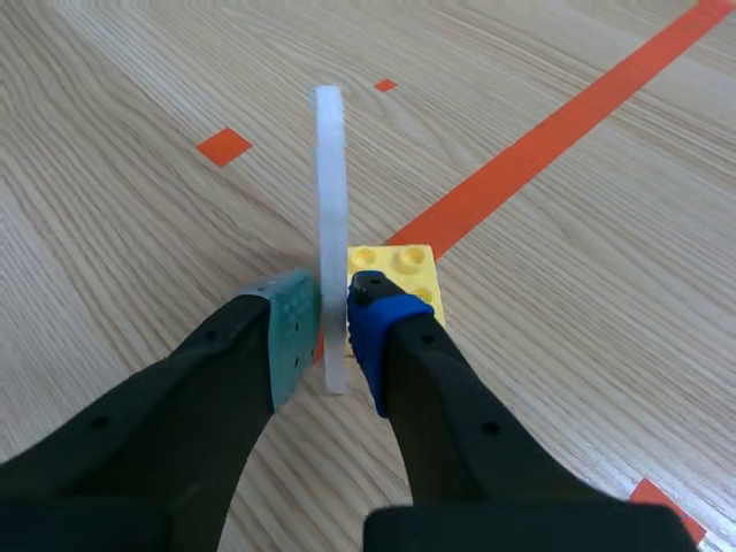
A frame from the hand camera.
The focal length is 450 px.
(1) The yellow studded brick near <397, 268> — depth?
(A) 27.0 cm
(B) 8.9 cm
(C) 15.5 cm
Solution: C
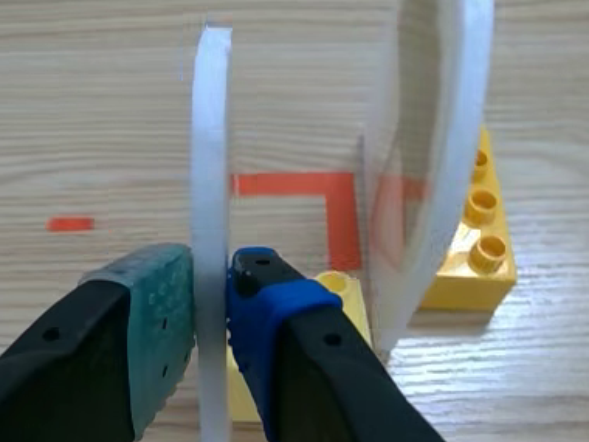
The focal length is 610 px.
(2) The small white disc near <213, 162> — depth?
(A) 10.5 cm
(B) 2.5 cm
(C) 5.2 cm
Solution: A
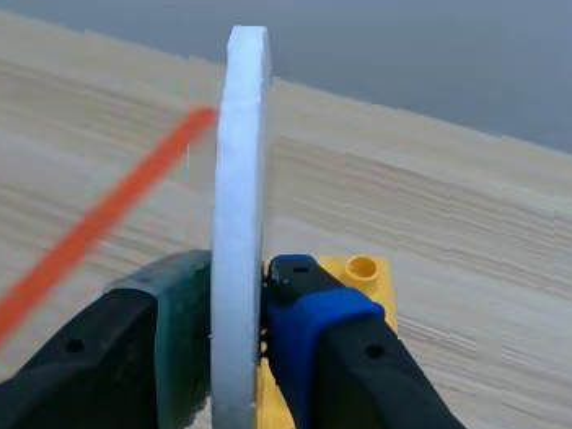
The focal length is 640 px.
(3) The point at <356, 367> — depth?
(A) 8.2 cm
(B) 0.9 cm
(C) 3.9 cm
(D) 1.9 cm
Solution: A
